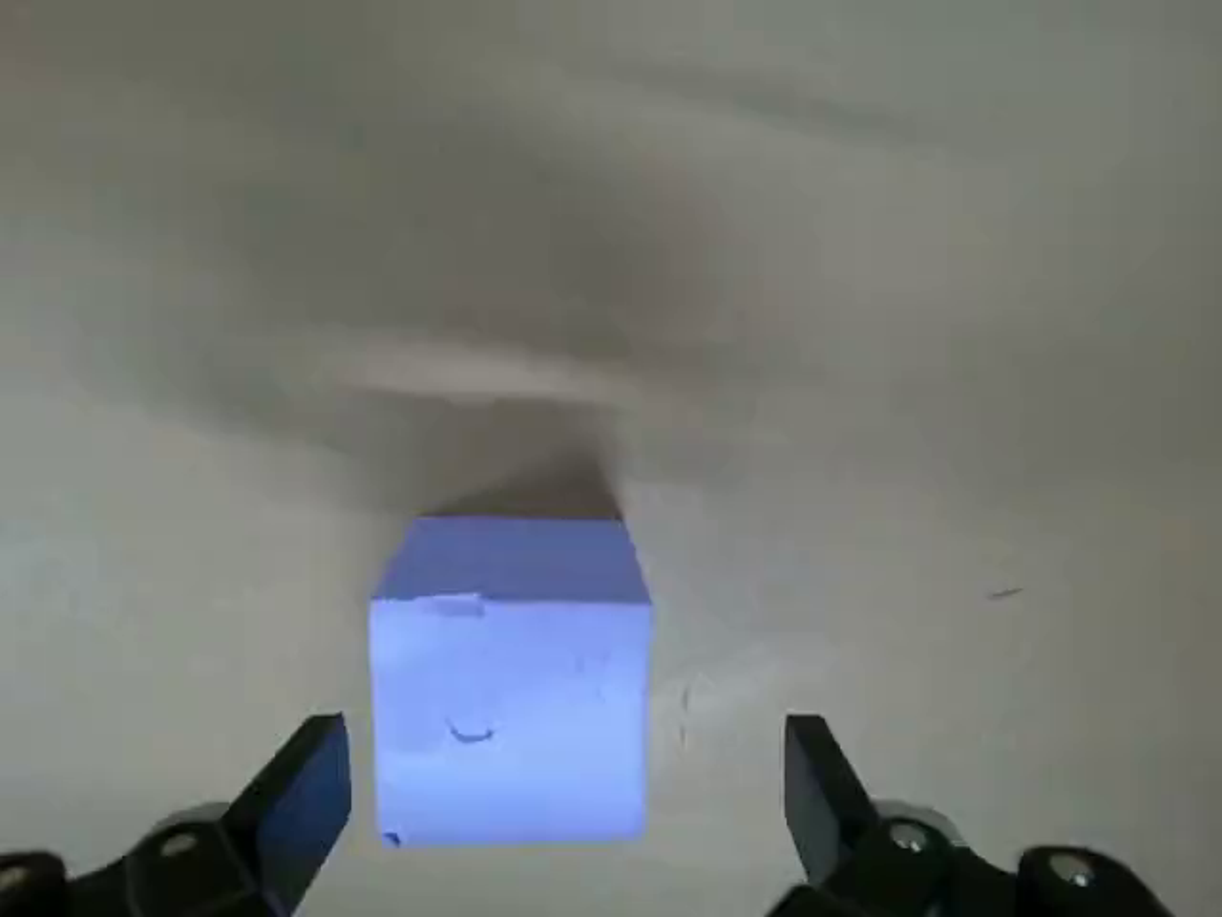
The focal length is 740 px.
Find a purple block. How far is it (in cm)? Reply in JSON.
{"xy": [510, 625], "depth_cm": 14.4}
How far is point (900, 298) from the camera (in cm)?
20.5
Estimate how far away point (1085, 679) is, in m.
0.235
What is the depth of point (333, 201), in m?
0.188
